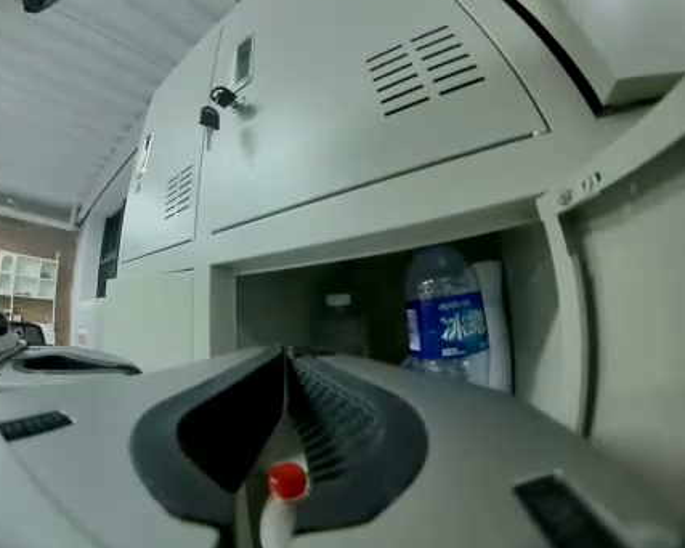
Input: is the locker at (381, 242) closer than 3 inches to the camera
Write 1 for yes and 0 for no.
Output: 0
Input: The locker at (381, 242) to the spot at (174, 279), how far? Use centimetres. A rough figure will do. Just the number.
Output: 22
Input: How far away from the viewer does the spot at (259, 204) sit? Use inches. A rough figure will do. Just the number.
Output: 7
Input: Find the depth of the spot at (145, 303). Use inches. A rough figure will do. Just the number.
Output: 10
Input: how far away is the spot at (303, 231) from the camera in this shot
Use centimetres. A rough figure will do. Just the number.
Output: 16
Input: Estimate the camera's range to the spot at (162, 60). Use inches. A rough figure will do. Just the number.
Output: 36
